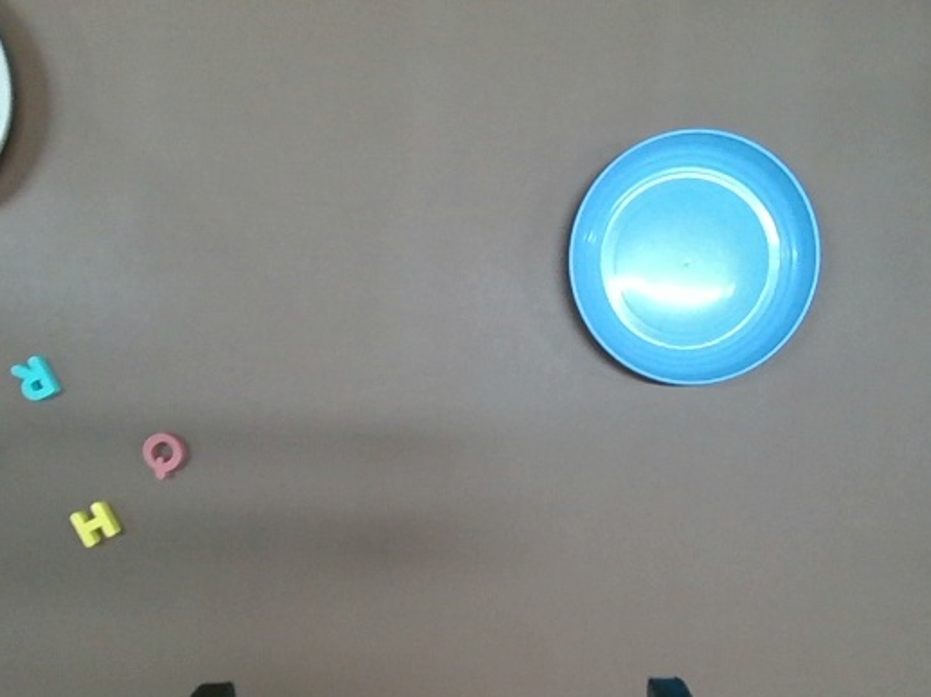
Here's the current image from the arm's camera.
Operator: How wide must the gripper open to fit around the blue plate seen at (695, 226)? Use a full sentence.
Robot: The blue plate seen at (695, 226) has a width of 19.6 centimetres.
